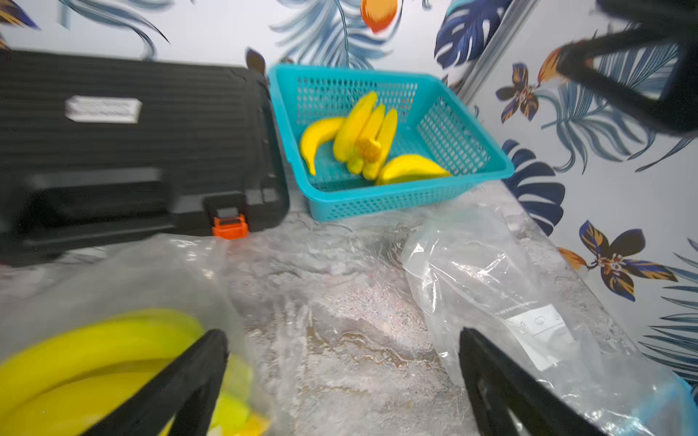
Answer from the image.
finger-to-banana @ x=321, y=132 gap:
0.386m
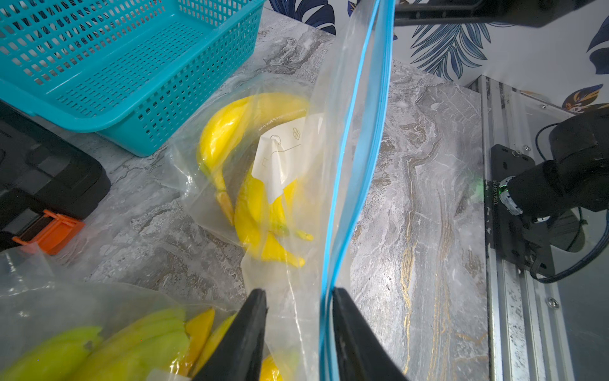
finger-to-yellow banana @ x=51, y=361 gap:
0.175m
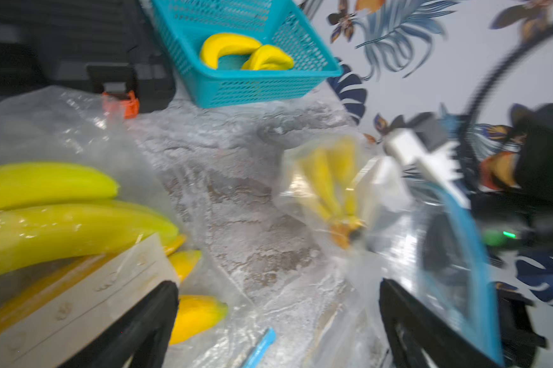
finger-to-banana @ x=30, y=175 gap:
0.192m
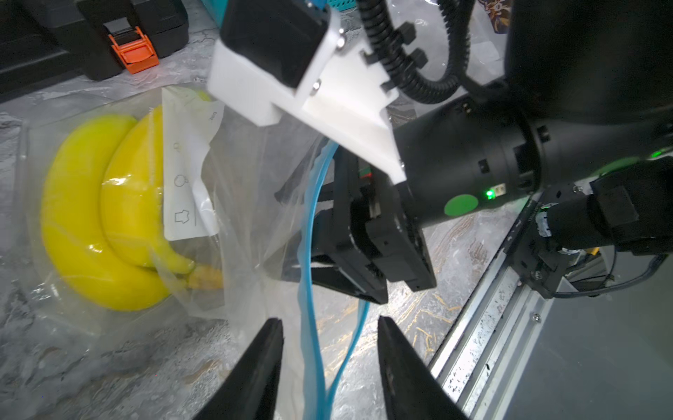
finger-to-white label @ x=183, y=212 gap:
0.155m
